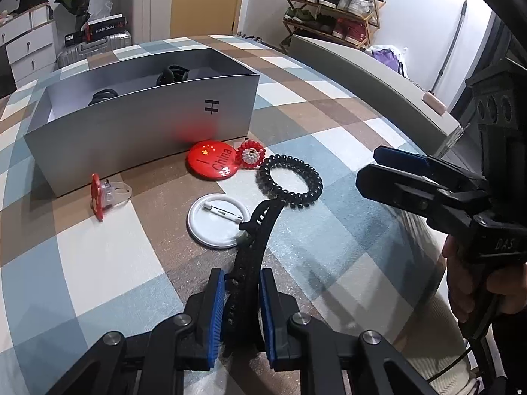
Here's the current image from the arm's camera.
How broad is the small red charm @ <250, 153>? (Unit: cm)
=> 2.3 centimeters
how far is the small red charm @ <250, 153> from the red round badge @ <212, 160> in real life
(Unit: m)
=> 0.030 meters
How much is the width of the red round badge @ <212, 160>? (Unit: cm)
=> 3.8 centimeters
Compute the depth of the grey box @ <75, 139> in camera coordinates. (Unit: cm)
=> 11.9 centimeters
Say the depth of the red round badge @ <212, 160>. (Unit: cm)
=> 17.6 centimeters
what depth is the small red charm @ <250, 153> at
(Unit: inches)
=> 6.9 inches
